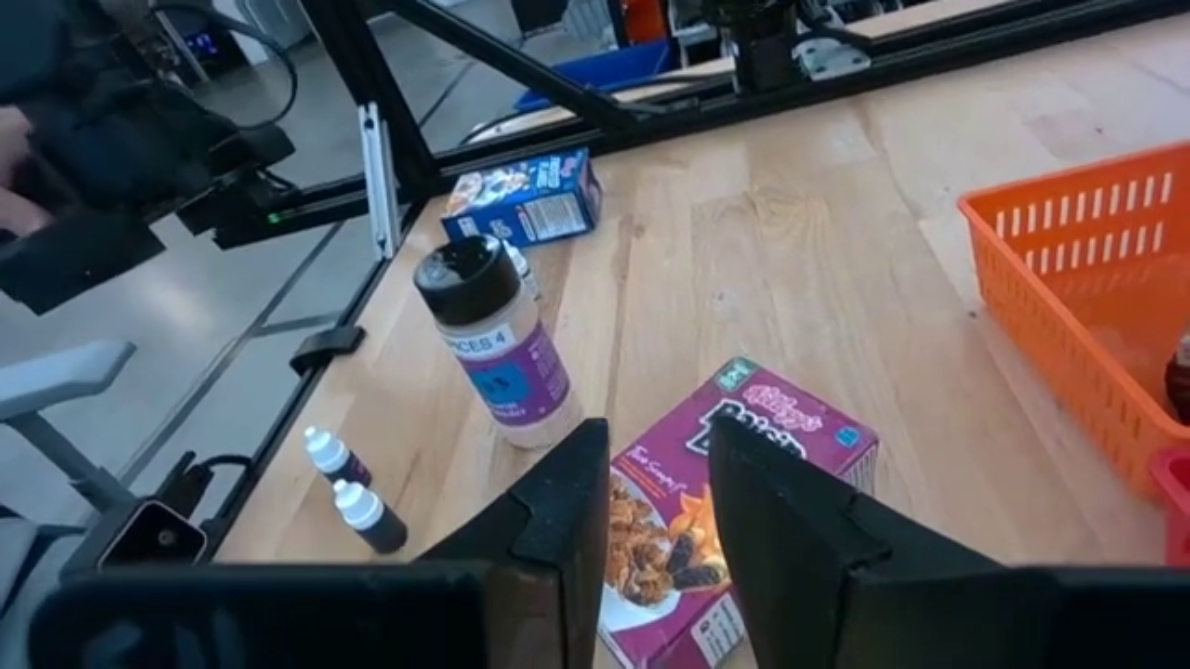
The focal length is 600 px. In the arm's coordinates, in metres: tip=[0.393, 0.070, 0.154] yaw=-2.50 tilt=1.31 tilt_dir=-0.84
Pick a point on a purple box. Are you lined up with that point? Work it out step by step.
Purple box: at (677, 454)
Going straight down, the gripper lands: below the picture
Offset right in the picture ≈ -0.011 m
Offset up in the picture ≈ 0.089 m
Picture right, in the arm's axes = (cos(yaw), sin(yaw)) = (cos(-2.50), sin(-2.50)) = (-0.801, -0.598)
Picture up, in the arm's axes = (-sin(yaw), cos(yaw)) = (0.598, -0.801)
Move = offset right × picture right + offset up × picture up = -0.011 × (-0.801, -0.598) + 0.089 × (0.598, -0.801) = (0.062, -0.065) m
Goal = tip + move = (0.393, 0.070) + (0.062, -0.065) = (0.455, 0.005) m
Length of the move = √(0.062² + (-0.065)²) = 0.090 m
Lined up (within 0.02 m)? 0.090 ≥ 0.02, so no
